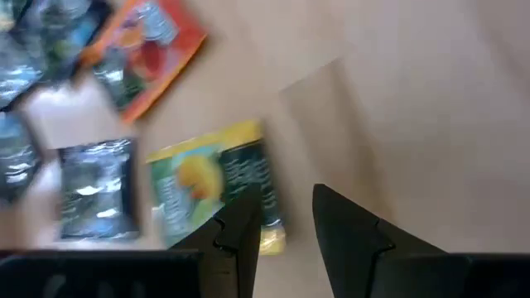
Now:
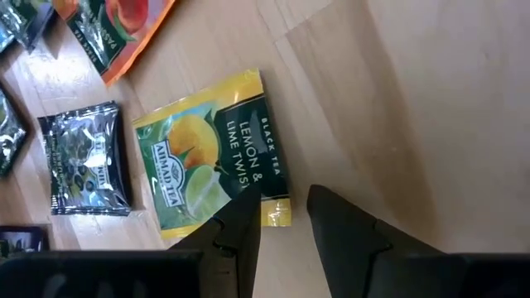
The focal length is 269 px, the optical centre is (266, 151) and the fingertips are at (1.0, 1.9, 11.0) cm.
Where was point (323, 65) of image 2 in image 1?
[311, 117]
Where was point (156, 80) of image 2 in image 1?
[169, 122]
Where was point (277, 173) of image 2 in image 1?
[273, 205]
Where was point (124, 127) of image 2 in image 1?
[137, 161]
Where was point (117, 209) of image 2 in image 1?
[123, 235]
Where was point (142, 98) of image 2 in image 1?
[155, 136]
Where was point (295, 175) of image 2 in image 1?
[288, 209]
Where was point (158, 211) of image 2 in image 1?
[164, 238]
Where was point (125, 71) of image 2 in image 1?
[142, 113]
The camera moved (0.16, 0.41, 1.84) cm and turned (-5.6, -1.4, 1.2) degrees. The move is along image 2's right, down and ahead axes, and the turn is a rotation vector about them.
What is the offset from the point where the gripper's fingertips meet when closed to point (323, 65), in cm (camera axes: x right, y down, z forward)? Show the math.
Same point in image 1: (311, 117)
Lens distortion: small
Without the rotation = (311, 117) rotated by (5.6, 1.4, -1.2) degrees = (318, 89)
Shift in y = 89 - 65 = 24 px
Pixels from centre = 89 - 151 = -62 px
Depth = (focal length · move down - pixels from centre · move ahead) / shift = (269 · 0.41 - (-62) · 1.84) / 24 = (110.29 - (-114.08)) / 24 = 224.37 / 24 = 9.3 cm
Right of the camera = (x - centre x) · depth / focal length = (323 - 266) · 9.3 / 269 = 2.0 cm
Down from the camera = (y - centre y) · depth / focal length = (65 - 151) · 9.3 / 269 = -3.0 cm
From the fingertips = (right, down, depth) - fingertips = (2.0, -3.0, 9.3) - (1.0, 1.9, 11.0) = (1.0, -4.9, -1.7) cm
Between the fingers? no
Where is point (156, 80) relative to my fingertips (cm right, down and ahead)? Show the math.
Same point in image 1: (169, 122)
Lens distortion: small
Without the rotation = (169, 122) rotated by (5.6, 1.4, -1.2) degrees = (174, 97)
Shift in x = 174 - 156 = 18 px
Pixels from centre = 174 - 266 = -92 px
Depth = (focal length · move right - pixels from centre · move ahead) / shift = (269 · 0.16 - (-92) · 1.84) / 18 = (43.04 - (-169.28)) / 18 = 212.32 / 18 = 11.8 cm
Right of the camera = (x - centre x) · depth / focal length = (156 - 266) · 11.8 / 269 = -4.8 cm
Down from the camera = (y - centre y) · depth / focal length = (80 - 151) · 11.8 / 269 = -3.1 cm
From the fingertips = (right, down, depth) - fingertips = (-4.8, -3.1, 11.8) - (1.0, 1.9, 11.0) = (-5.8, -5.0, 0.8) cm
Between the fingers? no
